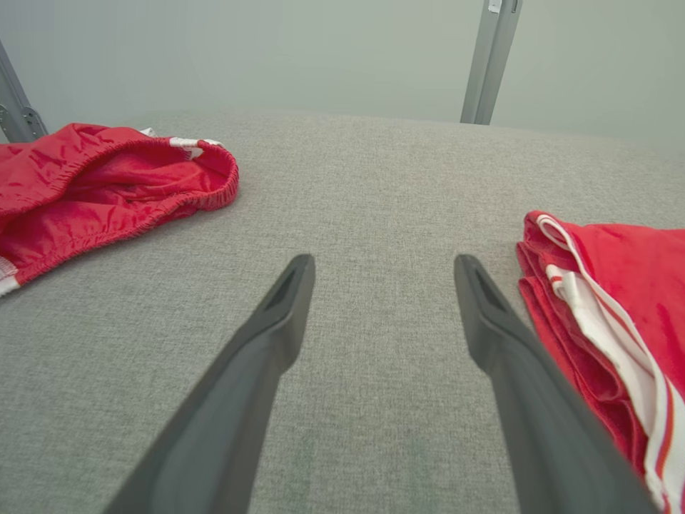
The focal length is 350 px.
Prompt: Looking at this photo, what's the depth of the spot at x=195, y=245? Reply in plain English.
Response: About 240 millimeters from the camera.

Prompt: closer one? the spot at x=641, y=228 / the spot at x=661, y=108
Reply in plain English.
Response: The spot at x=641, y=228 is closest.

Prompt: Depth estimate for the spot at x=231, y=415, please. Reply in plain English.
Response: Around 65 millimeters.

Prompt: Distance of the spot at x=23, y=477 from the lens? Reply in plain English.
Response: Its depth is about 153 millimeters.

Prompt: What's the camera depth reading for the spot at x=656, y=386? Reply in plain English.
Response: 135 millimeters.

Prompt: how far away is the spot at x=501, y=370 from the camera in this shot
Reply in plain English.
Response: Roughly 72 millimeters from the viewpoint.

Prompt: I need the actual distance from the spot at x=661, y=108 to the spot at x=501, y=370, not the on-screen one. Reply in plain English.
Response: Estimated: 939 millimeters.

